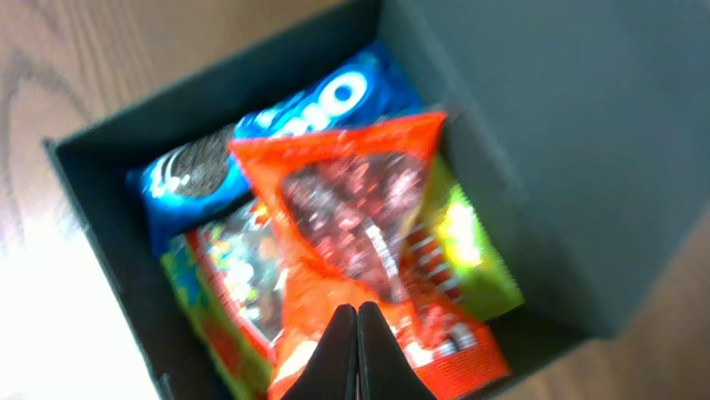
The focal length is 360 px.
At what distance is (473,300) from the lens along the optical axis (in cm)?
21.6

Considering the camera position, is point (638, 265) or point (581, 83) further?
point (581, 83)

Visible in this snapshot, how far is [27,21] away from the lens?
25.1cm

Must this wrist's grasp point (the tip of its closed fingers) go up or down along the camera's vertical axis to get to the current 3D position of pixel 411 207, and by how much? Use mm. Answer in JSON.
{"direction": "up", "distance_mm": 30}

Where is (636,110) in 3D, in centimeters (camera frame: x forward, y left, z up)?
(23.2, -18.5, 5.7)

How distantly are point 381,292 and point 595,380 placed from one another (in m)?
0.174

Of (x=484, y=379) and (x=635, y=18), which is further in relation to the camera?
(x=635, y=18)

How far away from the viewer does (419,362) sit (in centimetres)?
16.5

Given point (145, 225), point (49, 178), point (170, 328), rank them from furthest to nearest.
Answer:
point (49, 178)
point (145, 225)
point (170, 328)

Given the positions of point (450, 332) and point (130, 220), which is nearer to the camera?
point (450, 332)

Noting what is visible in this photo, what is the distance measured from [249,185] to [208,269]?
0.054 metres

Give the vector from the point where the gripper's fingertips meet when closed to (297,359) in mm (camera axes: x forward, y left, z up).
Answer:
(76, 25, -42)

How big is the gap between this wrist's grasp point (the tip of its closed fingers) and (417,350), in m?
0.086

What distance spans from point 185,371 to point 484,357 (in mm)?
141

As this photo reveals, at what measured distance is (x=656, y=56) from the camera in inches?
10.04

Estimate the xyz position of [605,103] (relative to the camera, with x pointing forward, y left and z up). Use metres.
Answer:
(0.216, -0.154, 0.057)

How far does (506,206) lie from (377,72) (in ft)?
0.330

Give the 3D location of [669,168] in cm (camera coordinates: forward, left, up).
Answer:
(22.5, -20.1, 1.9)

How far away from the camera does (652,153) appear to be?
0.727 ft

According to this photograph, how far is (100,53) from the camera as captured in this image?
9.83 inches

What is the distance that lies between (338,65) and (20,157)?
0.736 ft

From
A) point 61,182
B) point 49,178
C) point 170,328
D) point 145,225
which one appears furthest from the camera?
point 49,178

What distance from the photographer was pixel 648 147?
0.222 meters

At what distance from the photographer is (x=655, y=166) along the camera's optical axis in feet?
0.716

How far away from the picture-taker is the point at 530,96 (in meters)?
0.185

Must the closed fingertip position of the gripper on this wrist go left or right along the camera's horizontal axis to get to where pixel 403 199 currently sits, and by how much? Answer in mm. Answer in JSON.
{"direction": "right", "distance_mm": 25}

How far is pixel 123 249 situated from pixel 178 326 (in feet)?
0.157
